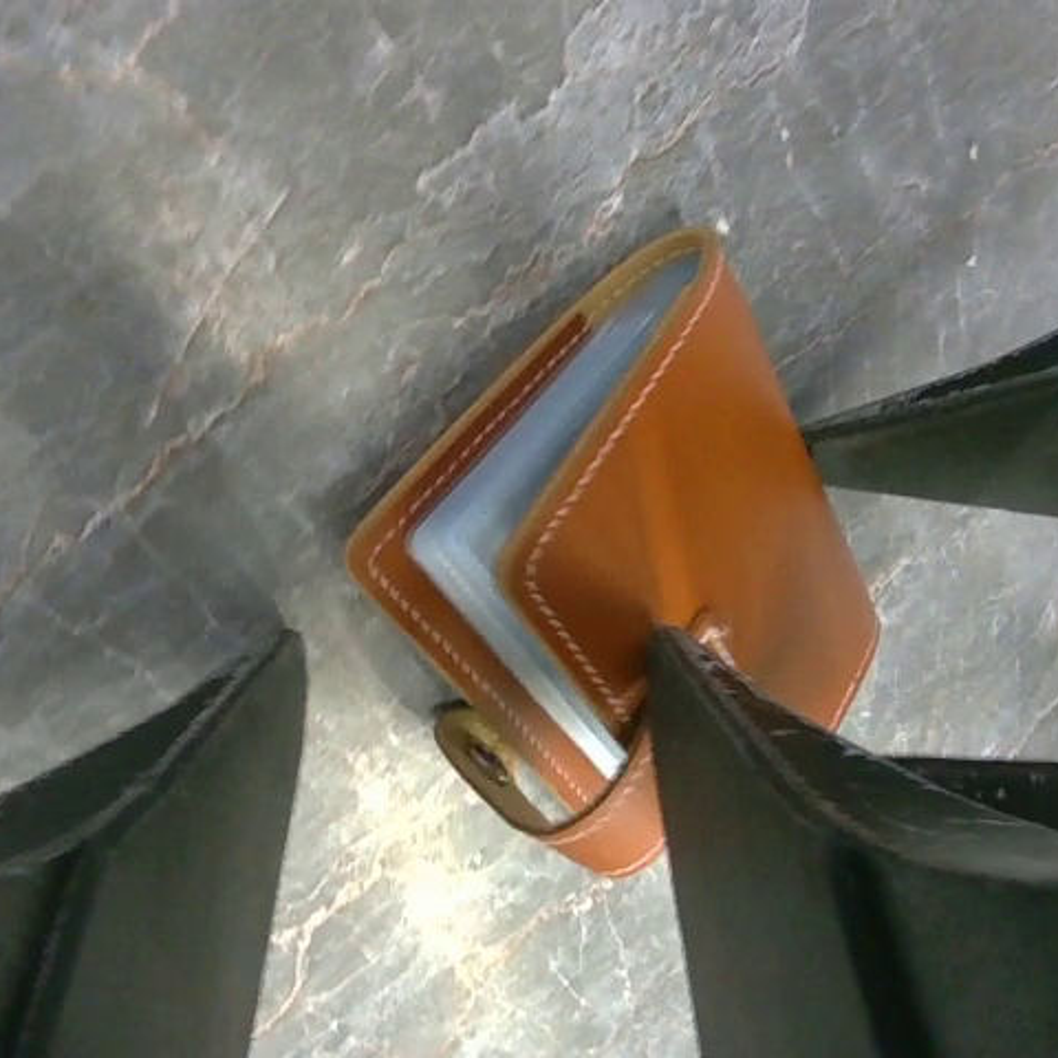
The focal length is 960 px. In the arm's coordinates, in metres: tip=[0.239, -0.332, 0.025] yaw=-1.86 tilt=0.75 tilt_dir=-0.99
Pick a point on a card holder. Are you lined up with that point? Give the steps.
Card holder: pixel (673, 530)
Going straight down, the gripper lands at: (448, 632)
Offset right in the image ≈ 0.030 m
Offset up in the image ≈ 0.017 m
Image right, in the arm's axes = (cos(yaw), sin(yaw)) = (cos(-1.86), sin(-1.86)) = (-0.285, -0.958)
Image up, in the arm's axes = (-sin(yaw), cos(yaw)) = (0.958, -0.285)
Move = offset right · image right + offset up · image up = 0.030 · (-0.285, -0.958) + 0.017 · (0.958, -0.285) = (0.008, -0.034) m
Goal = tip + move = (0.239, -0.332) + (0.008, -0.034) = (0.247, -0.366) m
Distance to move = √(0.008² + (-0.034)²) = 0.035 m
Lined up (within 0.02 m)? 0.035 ≥ 0.02, so no
